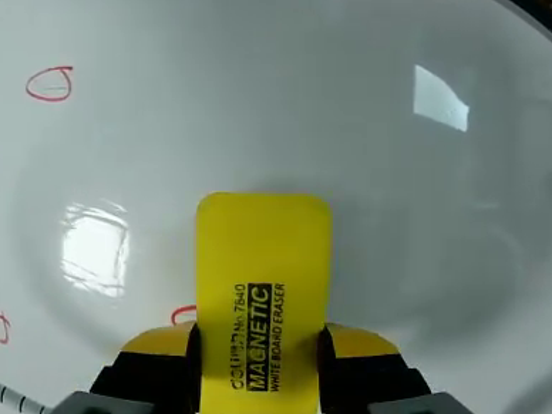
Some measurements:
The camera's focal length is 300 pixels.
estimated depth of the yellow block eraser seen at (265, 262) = 9.8 centimeters
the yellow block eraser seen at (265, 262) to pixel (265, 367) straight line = 3.8 centimeters
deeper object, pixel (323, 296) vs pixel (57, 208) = Pixel (57, 208)
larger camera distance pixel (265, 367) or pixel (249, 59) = Pixel (249, 59)
